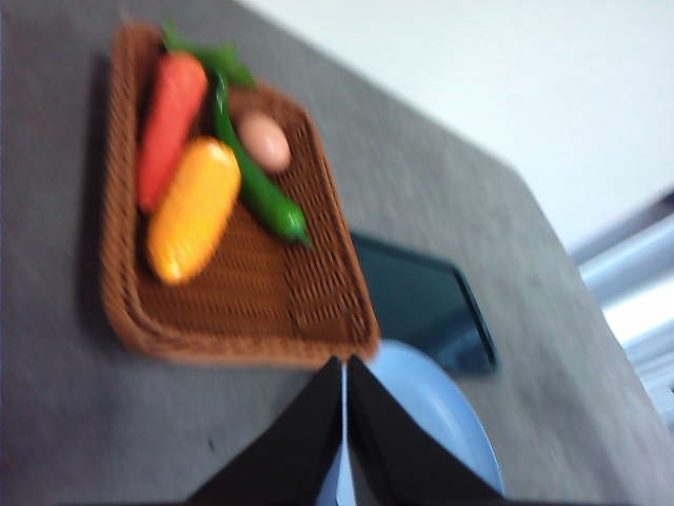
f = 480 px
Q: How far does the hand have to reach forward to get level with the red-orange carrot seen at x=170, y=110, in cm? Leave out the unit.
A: 28
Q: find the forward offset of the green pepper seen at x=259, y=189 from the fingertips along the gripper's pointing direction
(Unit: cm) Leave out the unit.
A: 31
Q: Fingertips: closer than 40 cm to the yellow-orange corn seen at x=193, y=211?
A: Yes
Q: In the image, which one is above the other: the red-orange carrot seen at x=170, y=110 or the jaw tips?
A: The red-orange carrot seen at x=170, y=110
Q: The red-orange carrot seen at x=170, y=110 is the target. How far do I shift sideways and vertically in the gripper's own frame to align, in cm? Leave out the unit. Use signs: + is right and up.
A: [-13, 5]
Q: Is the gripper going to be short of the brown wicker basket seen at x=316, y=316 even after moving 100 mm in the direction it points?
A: Yes
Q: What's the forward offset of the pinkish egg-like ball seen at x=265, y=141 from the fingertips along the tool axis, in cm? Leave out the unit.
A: 35
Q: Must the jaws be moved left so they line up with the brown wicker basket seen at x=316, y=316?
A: Yes
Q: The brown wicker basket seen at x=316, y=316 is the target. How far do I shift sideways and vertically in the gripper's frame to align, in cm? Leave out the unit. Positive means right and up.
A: [-2, -11]
